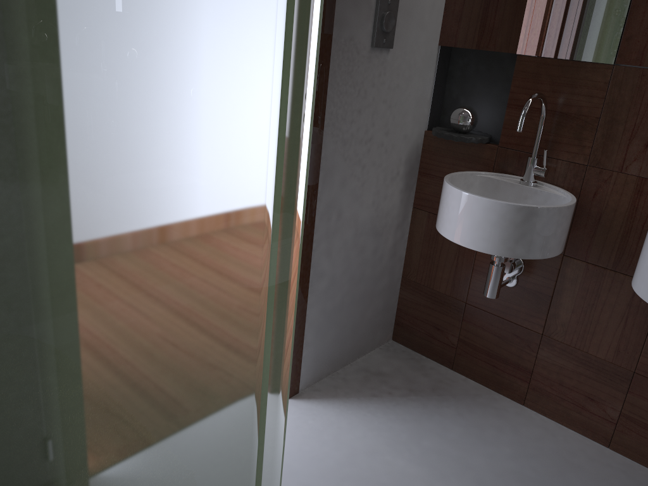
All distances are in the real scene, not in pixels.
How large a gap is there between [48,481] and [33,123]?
0.32 metres

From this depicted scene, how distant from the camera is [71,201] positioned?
0.45 m

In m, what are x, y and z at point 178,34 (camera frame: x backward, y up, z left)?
(-0.47, 0.17, 0.12)

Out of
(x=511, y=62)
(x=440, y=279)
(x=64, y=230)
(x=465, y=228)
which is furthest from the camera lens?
(x=440, y=279)

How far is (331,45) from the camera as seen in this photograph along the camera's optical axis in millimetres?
1683

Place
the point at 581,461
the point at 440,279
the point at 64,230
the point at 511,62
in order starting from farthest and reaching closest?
1. the point at 440,279
2. the point at 511,62
3. the point at 581,461
4. the point at 64,230

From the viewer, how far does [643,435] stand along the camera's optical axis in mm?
1899

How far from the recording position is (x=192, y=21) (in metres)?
0.48

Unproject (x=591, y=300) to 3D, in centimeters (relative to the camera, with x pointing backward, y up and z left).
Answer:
(-192, -20, -92)

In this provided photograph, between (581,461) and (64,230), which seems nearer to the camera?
(64,230)

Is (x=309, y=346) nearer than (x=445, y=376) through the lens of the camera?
Yes

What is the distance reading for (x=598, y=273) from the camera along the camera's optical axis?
1887mm

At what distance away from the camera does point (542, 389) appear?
83.1 inches

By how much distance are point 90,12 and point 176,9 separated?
7 centimetres

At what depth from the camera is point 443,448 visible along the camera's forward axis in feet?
6.25

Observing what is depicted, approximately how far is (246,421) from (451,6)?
5.94ft

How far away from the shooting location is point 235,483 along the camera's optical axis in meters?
0.72

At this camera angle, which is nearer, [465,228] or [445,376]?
[465,228]

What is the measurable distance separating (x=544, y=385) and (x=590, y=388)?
0.17m

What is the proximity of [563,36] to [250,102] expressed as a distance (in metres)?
1.60

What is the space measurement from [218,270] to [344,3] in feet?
4.34

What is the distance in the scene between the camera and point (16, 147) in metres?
0.40

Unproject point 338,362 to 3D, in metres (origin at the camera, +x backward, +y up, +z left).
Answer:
(-2.27, -0.49, -0.06)
